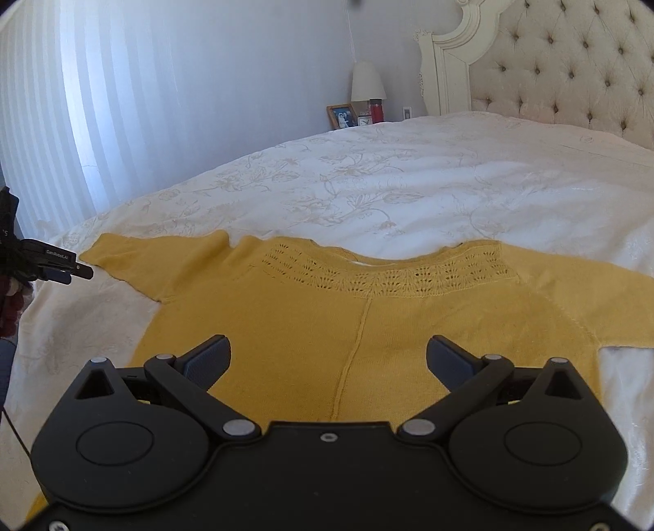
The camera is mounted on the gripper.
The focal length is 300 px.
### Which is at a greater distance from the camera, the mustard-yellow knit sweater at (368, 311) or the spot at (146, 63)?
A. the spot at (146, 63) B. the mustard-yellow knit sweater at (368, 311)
A

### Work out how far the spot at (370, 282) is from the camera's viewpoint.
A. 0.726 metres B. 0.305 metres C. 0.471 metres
B

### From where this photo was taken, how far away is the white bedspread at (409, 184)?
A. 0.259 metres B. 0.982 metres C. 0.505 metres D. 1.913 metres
C

